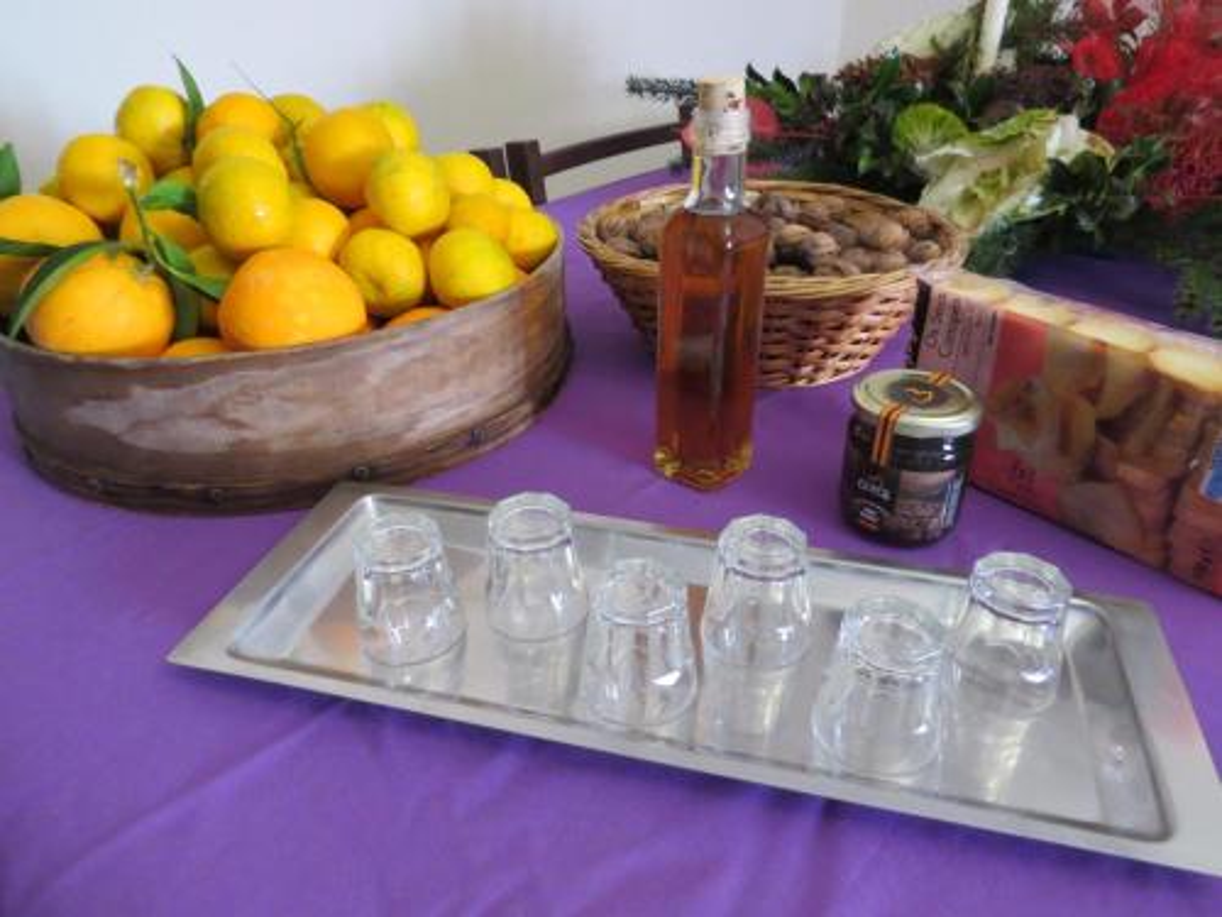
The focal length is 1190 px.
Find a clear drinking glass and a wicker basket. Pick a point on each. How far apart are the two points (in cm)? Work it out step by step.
Clear drinking glass: pixel (883, 690), depth ≈ 50.4 cm
Wicker basket: pixel (793, 304), depth ≈ 69.3 cm
Offset across the image ≈ 18.8 cm
Depth offset = 69.3 − 50.4 = 18.9 cm
Straight-line distance = √(offset across the image² + depth offset²) = √(18.8² + 18.9²) = 26.7 cm
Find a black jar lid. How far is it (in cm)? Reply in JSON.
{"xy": [917, 404], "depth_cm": 59.0}
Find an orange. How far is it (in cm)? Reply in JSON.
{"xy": [106, 311], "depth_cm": 62.0}
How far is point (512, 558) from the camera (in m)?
0.571
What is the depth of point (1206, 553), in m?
0.586
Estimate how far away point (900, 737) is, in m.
0.509
